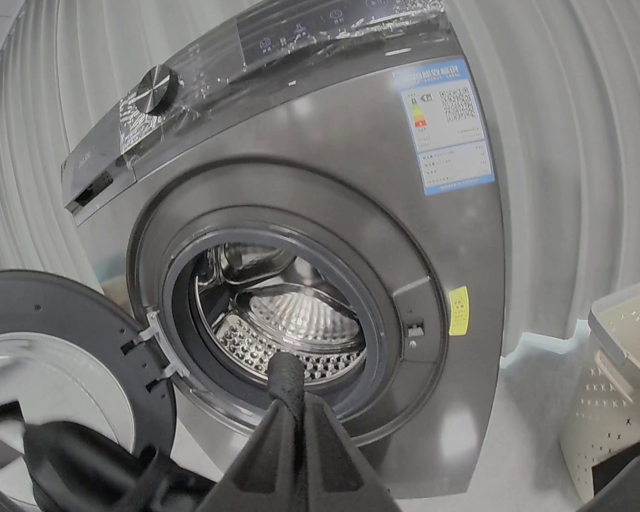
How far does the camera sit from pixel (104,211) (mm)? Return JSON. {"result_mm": 293}
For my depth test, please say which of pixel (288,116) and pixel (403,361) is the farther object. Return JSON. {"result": "pixel (403,361)"}
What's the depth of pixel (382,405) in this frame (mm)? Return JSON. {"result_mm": 308}
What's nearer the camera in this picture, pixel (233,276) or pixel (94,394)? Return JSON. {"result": "pixel (94,394)"}
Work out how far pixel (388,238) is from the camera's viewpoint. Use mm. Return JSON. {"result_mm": 239}
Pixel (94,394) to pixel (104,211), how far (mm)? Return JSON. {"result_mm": 273}
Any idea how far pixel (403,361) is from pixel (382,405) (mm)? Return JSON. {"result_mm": 84}
